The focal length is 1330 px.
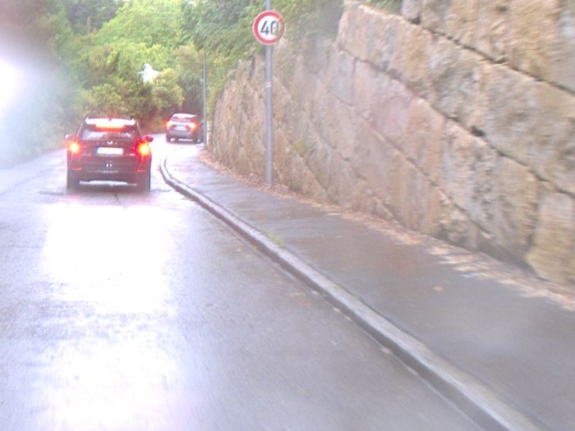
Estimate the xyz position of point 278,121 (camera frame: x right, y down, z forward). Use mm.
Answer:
(-185, -1784, 26352)

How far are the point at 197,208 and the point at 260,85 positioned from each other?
363 inches

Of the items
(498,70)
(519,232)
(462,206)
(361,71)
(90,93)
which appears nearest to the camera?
(519,232)

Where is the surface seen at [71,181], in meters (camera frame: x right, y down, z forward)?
(-4.30, -0.63, 26.15)

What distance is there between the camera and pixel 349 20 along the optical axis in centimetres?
1968

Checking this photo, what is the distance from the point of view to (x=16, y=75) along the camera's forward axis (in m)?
46.0

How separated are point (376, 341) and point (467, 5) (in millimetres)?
5520

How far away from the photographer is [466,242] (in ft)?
42.9

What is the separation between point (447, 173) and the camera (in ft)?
45.8

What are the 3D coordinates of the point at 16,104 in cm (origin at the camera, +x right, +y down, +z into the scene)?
(-891, -344, 4289)

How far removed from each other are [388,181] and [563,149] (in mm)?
6118

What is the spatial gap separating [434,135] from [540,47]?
342 cm

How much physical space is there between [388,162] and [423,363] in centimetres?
882

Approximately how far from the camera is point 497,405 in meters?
6.72

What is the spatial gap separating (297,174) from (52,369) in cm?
1532

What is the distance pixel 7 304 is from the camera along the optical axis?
10.3m

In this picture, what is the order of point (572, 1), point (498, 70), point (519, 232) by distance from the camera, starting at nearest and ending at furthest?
point (572, 1), point (519, 232), point (498, 70)

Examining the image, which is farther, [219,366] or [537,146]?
[537,146]

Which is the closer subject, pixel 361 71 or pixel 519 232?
pixel 519 232

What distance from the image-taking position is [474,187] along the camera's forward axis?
512 inches

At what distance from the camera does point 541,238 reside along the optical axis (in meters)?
11.2

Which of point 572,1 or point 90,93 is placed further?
point 90,93

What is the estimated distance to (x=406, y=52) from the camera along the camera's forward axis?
1585cm
